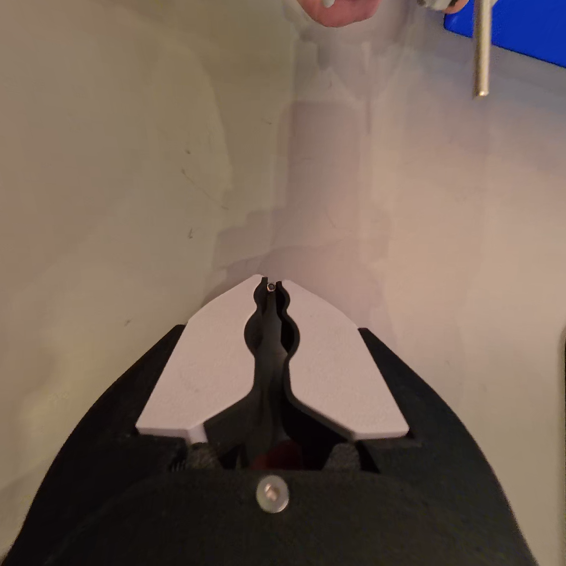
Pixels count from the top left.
Of the two, the grey table at [119, 180] and the surface at [338, 386], the farther is the grey table at [119, 180].
Relative to the camera, the surface at [30, 123] sits at a depth of 149 mm.
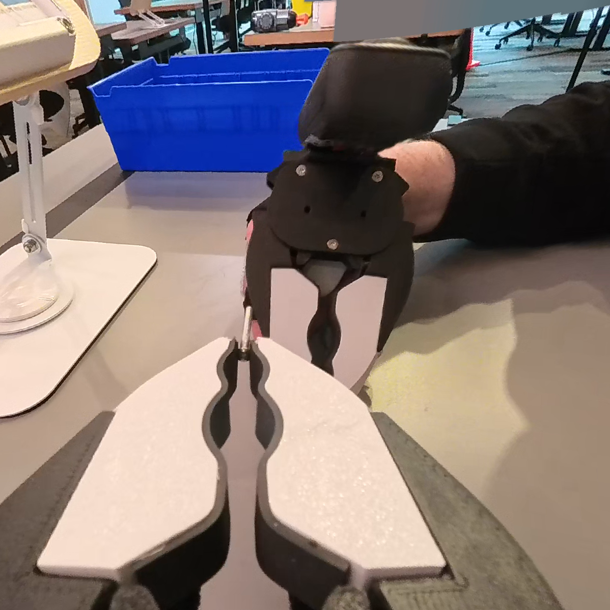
Of the two, the blue bin at [204, 110] and the white tablet stand at [3, 332], the farther is the blue bin.
Relative to the camera, the surface at [188, 457] sits at a depth of 75 mm.
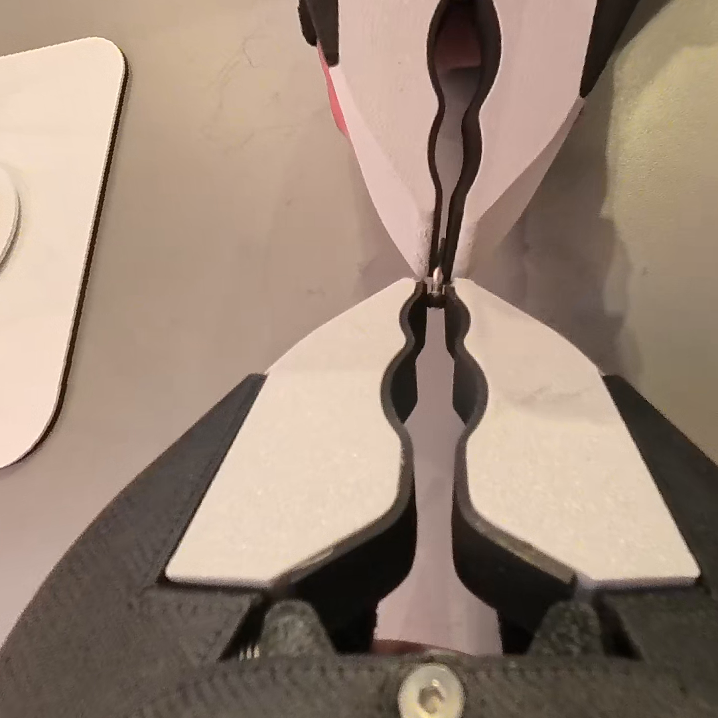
Of the two, the white base plate at [26, 243] and the surface at [360, 146], the farther is the white base plate at [26, 243].
Relative to the camera, the surface at [0, 538] sits at a depth of 248 mm.
